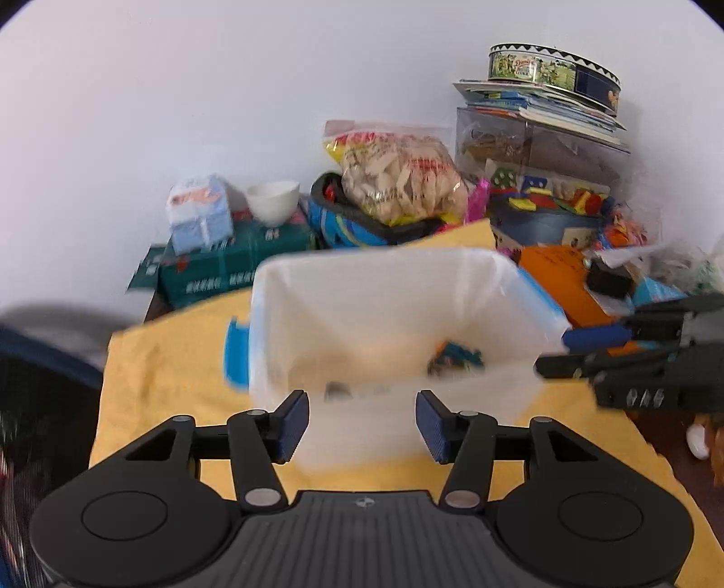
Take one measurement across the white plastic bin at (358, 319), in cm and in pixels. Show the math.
Physical size ≈ 21.0 cm
Edge pixels: (402, 248), (415, 453)
Size in the image = √((415 - 402)² + (453 - 248)²) = 205 px
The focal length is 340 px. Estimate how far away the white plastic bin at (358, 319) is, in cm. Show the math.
Distance = focal length × physical size / size in the image = 340 × 21.0 / 205 = 34.8 cm
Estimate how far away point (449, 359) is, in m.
0.395
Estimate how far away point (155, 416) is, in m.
0.308
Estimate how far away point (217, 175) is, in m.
0.578
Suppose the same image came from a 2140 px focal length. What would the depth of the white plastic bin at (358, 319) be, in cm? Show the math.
Distance = focal length × physical size / size in the image = 2140 × 21.0 / 205 = 219.2 cm
